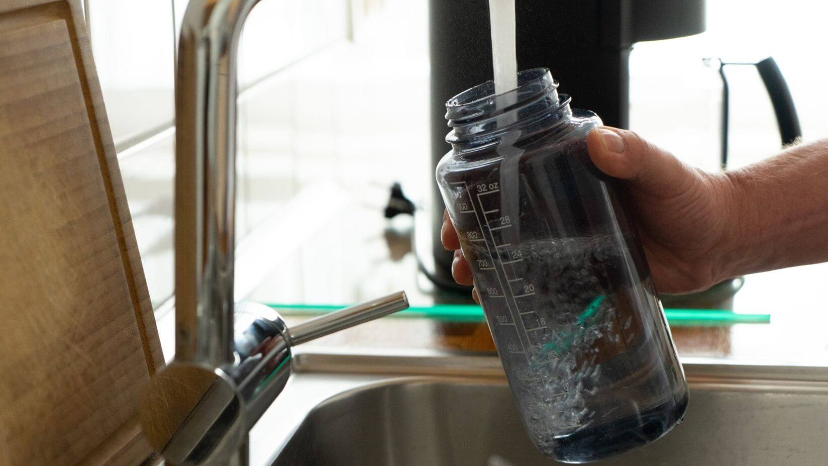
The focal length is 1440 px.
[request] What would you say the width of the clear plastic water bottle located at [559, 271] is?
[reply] 3.3 inches
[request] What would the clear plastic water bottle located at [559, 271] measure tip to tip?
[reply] 7.7 inches
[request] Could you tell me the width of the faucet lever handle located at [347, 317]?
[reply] 0.4 inches
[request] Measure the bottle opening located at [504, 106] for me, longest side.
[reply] 2.4 inches
